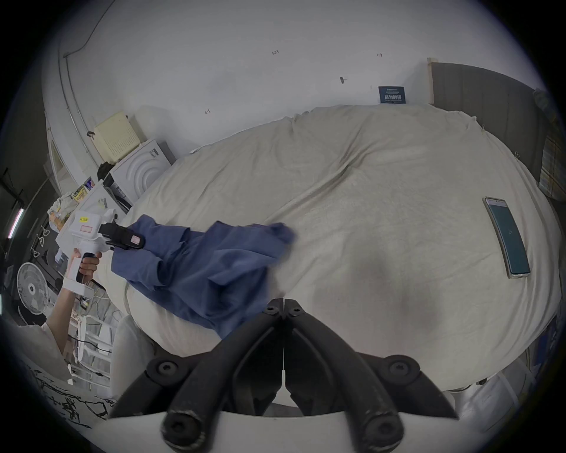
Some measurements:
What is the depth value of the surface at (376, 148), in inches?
13.4
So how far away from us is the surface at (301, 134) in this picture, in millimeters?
545
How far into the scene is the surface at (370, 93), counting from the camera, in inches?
28.3
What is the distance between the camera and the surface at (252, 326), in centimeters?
7.2
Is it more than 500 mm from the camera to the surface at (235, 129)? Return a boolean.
True
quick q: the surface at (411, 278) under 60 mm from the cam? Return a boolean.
False
